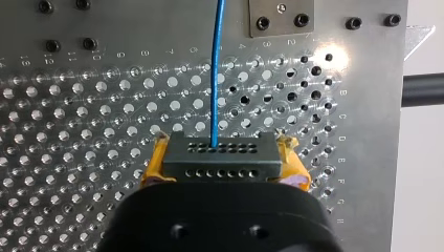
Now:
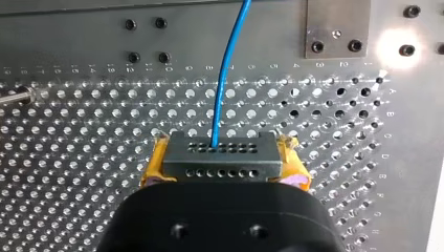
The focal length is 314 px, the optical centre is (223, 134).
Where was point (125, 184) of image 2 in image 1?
[54, 200]
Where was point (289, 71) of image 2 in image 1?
[235, 53]
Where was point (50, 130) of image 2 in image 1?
out of view
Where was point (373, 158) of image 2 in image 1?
[330, 141]
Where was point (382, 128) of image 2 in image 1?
[336, 109]
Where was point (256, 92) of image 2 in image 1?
[201, 79]
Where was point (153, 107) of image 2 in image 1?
[81, 105]
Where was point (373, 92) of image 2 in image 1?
[324, 71]
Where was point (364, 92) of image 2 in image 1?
[315, 71]
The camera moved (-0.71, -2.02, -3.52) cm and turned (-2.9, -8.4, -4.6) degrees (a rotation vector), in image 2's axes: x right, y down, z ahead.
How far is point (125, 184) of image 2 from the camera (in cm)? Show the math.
In image 1: (54, 200)
Lens distortion: small
Without the rotation = (54, 200) rotated by (2.9, 8.4, 4.6) degrees = (107, 169)
Shift in x = 107 - 125 = -18 px
Pixels from centre = 107 - 223 = -116 px
Depth = (focal length * move right - pixels from centre * move ahead) / shift = (314 * (-0.71) - (-116) * (-3.52)) / (-18) = (-222.94 - 408.32) / (-18) = -631.26 / (-18) = 35.1 cm
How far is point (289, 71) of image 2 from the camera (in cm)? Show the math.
In image 1: (235, 53)
Lens distortion: small
Without the rotation = (235, 53) rotated by (2.9, 8.4, 4.6) degrees = (290, 37)
Shift in y = 37 - 71 = -34 px
Pixels from centre = 37 - 134 = -97 px
Depth = (focal length * move down - pixels from centre * move ahead) / shift = (314 * (-2.02) - (-97) * (-3.52)) / (-34) = (-634.28 - 341.44) / (-34) = -975.72 / (-34) = 28.7 cm
